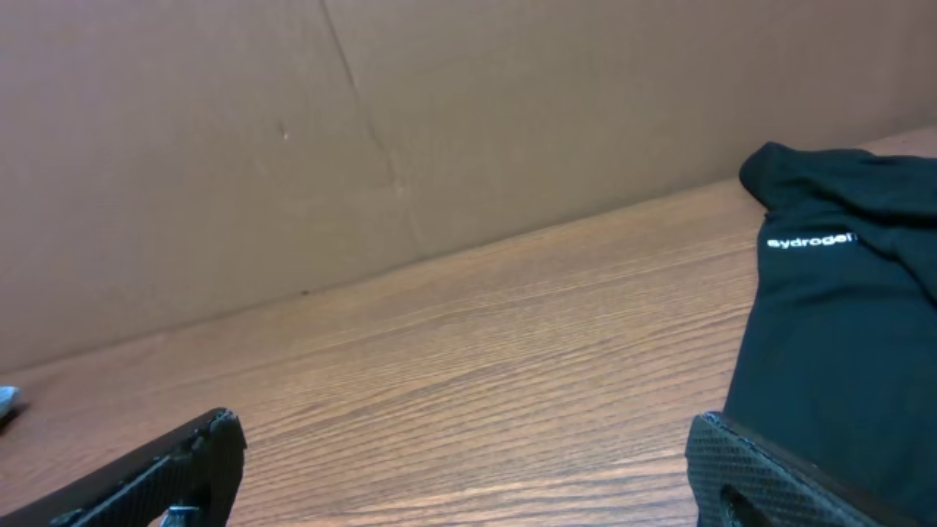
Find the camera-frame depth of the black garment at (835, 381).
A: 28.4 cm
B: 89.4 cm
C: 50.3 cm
A
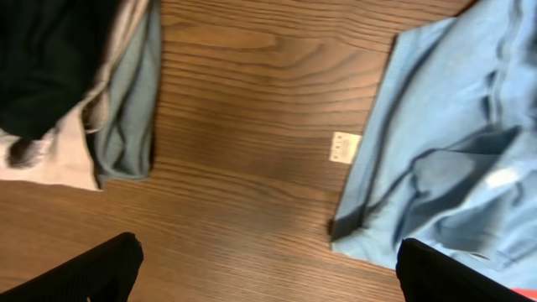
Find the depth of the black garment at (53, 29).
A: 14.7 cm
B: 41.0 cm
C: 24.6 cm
A
